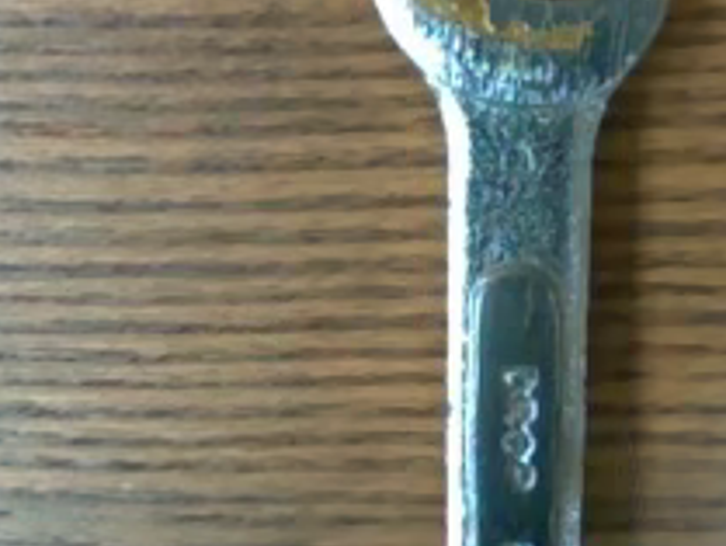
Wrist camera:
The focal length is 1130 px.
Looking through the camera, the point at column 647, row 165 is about 8.2 centimeters away.
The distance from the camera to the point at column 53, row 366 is 9.1 centimeters.
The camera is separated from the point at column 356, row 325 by 8.7 centimeters.
